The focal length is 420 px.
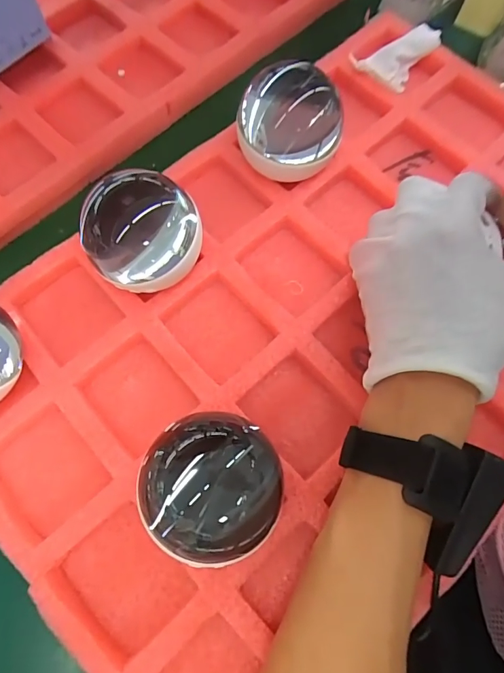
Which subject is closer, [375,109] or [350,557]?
[350,557]

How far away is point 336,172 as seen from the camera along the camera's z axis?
1.092 feet

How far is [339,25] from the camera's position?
0.465 metres

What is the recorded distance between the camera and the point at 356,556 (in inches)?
7.60

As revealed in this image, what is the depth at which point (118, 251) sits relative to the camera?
26.4cm

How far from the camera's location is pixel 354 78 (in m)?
0.368

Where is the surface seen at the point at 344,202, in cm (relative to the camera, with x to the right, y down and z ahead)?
(7.3, -10.7, 33.6)

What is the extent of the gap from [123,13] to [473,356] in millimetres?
424

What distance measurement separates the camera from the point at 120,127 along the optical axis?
361mm

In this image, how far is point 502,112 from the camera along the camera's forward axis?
0.355 metres

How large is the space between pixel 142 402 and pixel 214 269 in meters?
0.104

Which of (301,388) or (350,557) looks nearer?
(350,557)

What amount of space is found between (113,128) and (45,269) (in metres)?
0.143

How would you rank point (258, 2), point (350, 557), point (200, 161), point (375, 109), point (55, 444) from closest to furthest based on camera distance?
point (350, 557) < point (55, 444) < point (200, 161) < point (375, 109) < point (258, 2)

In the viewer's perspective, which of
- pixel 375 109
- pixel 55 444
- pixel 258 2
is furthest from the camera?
pixel 258 2

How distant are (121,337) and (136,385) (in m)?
0.034

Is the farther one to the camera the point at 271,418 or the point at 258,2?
the point at 258,2

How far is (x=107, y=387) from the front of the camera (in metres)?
0.287

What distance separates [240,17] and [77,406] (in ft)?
1.257

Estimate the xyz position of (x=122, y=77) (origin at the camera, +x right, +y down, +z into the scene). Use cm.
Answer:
(-11.8, -23.7, 38.6)

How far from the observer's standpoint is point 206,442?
0.730 ft

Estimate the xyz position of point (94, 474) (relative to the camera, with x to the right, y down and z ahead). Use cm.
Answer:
(-9.9, 8.6, 26.4)

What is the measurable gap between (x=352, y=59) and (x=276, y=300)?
0.779ft
